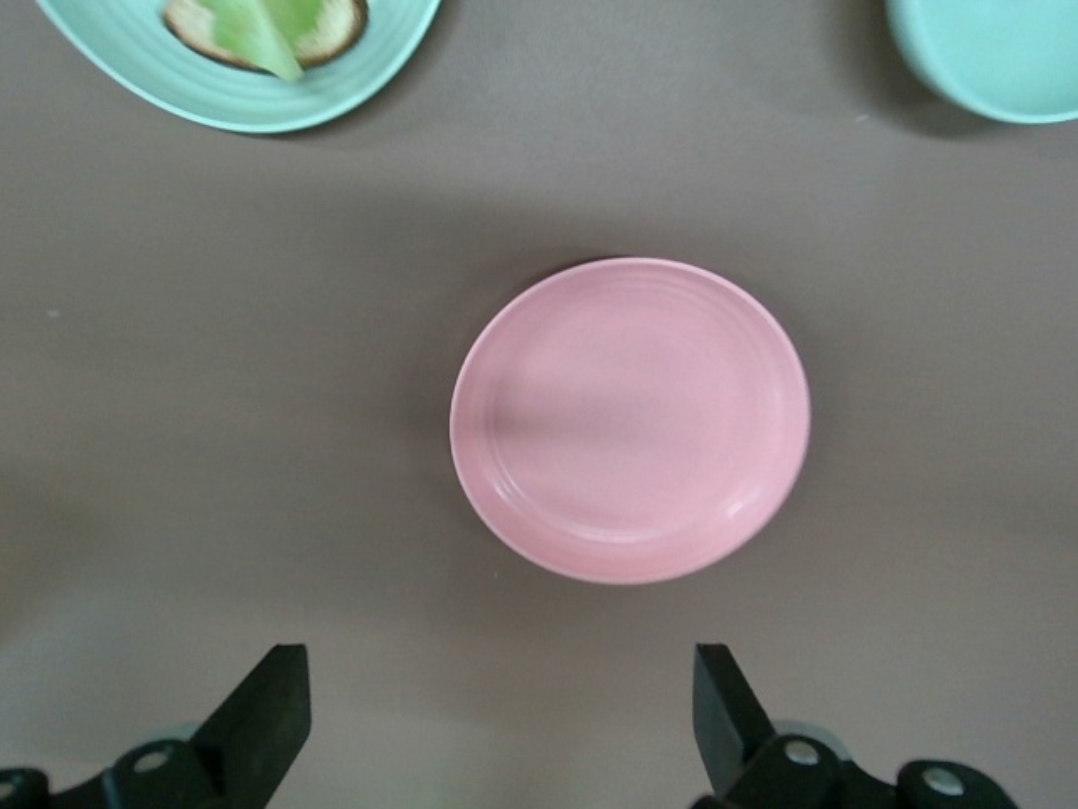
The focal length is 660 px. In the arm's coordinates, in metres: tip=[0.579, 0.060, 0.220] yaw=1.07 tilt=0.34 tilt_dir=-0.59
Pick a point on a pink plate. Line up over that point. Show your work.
Pink plate: at (630, 417)
Spot straight below the gripper: (535, 358)
Gap right in the image ~ 0.055 m
Gap up in the image ~ -0.037 m
Image right, in the arm's axes = (cos(yaw), sin(yaw)) = (cos(1.07), sin(1.07)) = (0.480, 0.877)
Image up, in the arm's axes = (-sin(yaw), cos(yaw)) = (-0.877, 0.480)
Move = gap right * image right + gap up * image up = 0.055 * (0.480, 0.877) + (-0.037) * (-0.877, 0.480) = (0.059, 0.030) m
Target = tip + move = (0.579, 0.060) + (0.059, 0.030) = (0.638, 0.090) m
Distance to move = sqrt(0.059**2 + 0.030**2) = 0.066 m
Already lined up (within 0.02 m)? 0.066 >= 0.02, so no
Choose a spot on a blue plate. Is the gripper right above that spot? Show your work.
Blue plate: at (125, 37)
Spot straight below the gripper: (535, 358)
Gap right in the image ~ -0.186 m
Gap up in the image ~ 0.161 m
Image right, in the arm's axes = (cos(yaw), sin(yaw)) = (cos(1.07), sin(1.07)) = (0.480, 0.877)
Image up, in the arm's axes = (-sin(yaw), cos(yaw)) = (-0.877, 0.480)
Move = gap right * image right + gap up * image up = -0.186 * (0.480, 0.877) + 0.161 * (-0.877, 0.480) = (-0.230, -0.086) m
Target = tip + move = (0.579, 0.060) + (-0.230, -0.086) = (0.349, -0.026) m
Distance to move = sqrt((-0.230)**2 + (-0.086)**2) = 0.246 m
Lined up (within 0.02 m)? 0.246 >= 0.02, so no
